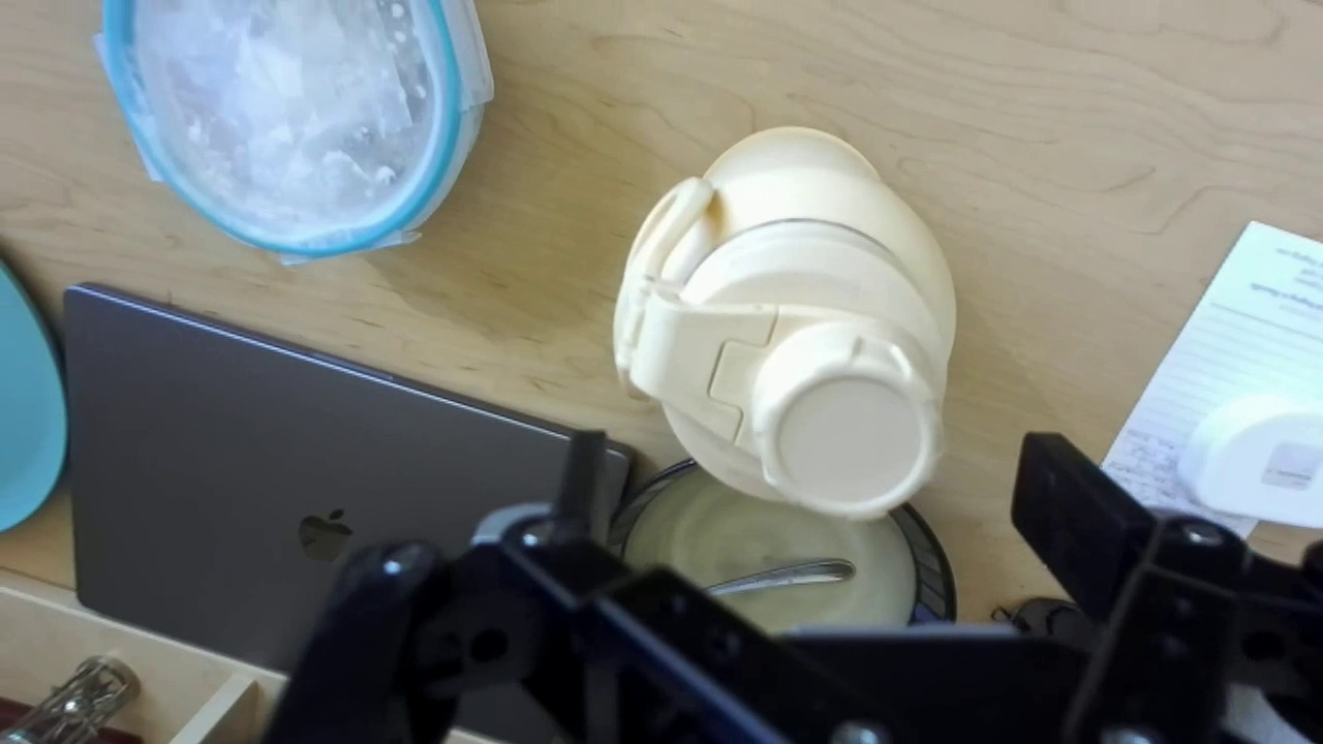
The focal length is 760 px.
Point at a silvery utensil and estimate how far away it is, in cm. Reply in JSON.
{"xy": [786, 576], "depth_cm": 45.3}
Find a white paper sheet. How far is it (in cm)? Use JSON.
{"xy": [1240, 341], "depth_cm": 39.0}
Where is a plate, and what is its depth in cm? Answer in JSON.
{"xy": [26, 403], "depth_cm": 49.2}
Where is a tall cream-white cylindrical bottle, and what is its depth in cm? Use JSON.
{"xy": [801, 311], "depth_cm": 16.9}
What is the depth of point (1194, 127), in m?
0.359
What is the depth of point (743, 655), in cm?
8.4
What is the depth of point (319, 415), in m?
0.461
